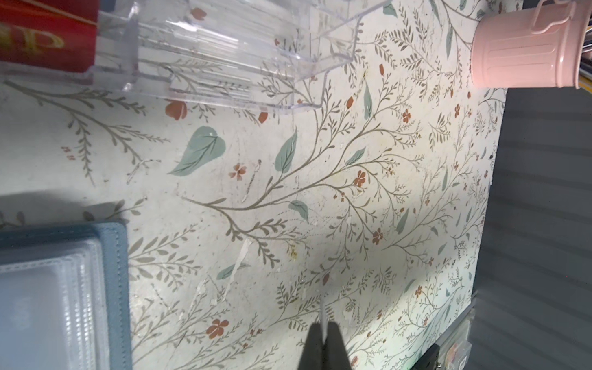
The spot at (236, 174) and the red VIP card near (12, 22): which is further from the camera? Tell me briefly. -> The spot at (236, 174) is the more distant one.
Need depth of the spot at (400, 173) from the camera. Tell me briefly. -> That's 30 cm.
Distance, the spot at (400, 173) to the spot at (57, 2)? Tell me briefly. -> ~29 cm
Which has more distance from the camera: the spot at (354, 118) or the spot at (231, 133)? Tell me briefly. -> The spot at (354, 118) is further away.
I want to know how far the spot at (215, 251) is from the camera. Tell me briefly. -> It's about 18 cm away.
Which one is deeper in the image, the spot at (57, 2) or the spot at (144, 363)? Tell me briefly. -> The spot at (144, 363) is more distant.
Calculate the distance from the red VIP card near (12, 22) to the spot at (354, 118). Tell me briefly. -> I get 20 cm.
